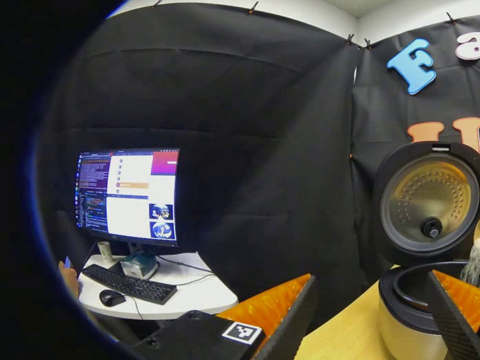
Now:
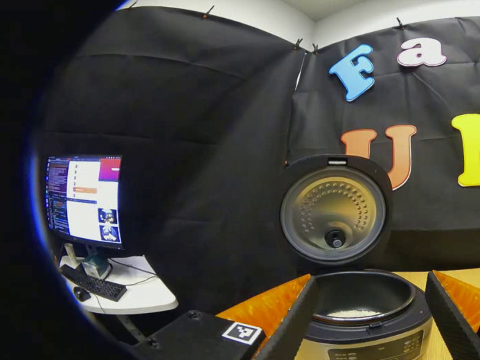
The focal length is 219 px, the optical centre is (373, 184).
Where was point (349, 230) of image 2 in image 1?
[445, 220]
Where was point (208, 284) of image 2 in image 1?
[269, 281]
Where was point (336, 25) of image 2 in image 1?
[382, 21]
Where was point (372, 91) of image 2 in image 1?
[435, 84]
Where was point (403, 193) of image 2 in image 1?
hidden
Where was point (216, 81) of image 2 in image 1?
[273, 75]
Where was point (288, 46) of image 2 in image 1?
[340, 41]
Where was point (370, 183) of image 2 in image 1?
[469, 170]
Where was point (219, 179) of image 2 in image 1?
[283, 173]
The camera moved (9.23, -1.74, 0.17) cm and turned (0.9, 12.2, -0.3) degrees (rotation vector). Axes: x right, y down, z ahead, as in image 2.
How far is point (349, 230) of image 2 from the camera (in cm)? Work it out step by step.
In image 1: (445, 220)
Lens distortion: too large to triangulate
Depth ≈ 40.3 cm
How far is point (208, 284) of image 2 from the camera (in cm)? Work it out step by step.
In image 1: (269, 281)
Lens distortion: too large to triangulate
Depth ≈ 59.9 cm
